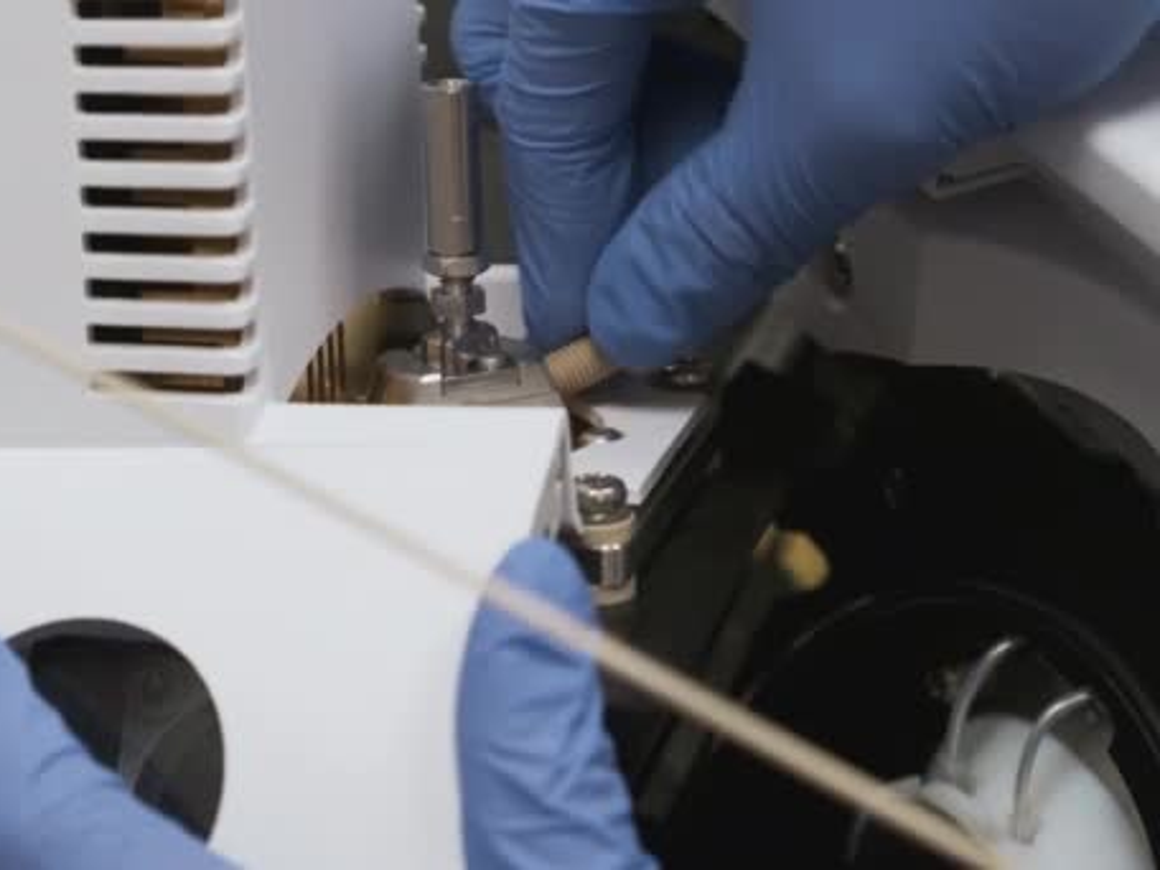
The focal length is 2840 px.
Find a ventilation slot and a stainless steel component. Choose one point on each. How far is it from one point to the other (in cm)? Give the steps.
Ventilation slot: at (161, 291), depth ≈ 41.3 cm
Stainless steel component: at (456, 232), depth ≈ 47.1 cm
Difference in the image plane ≈ 4.6 cm
Depth difference = 47.1 - 41.3 = 5.8 cm
Total distance = sqrt(difference in the image plane^2 + depth difference^2) = sqrt(4.6^2 + 5.8^2) = 7.4 cm
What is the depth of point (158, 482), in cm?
41.1
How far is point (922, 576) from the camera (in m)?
0.513
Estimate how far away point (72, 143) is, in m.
0.404
